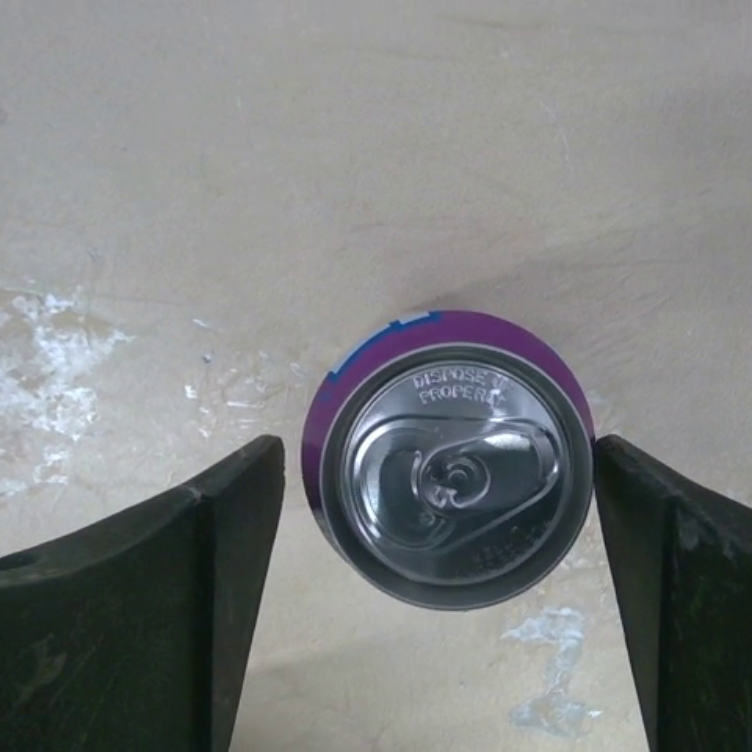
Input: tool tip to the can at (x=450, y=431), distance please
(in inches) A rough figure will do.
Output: 1 in
